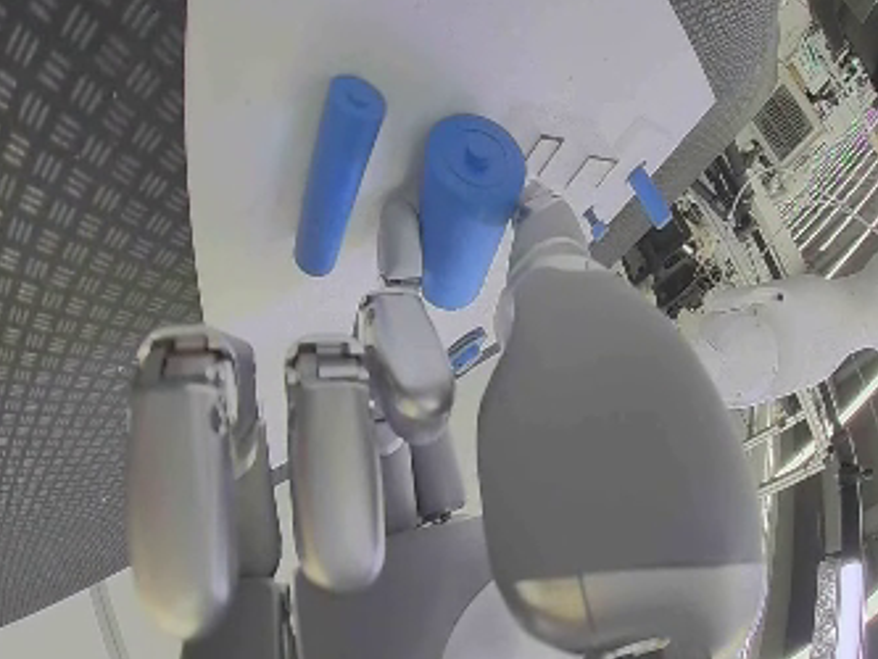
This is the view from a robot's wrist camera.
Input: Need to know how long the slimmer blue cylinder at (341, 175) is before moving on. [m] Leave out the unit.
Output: 0.053
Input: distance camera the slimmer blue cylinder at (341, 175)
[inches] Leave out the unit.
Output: 3.4
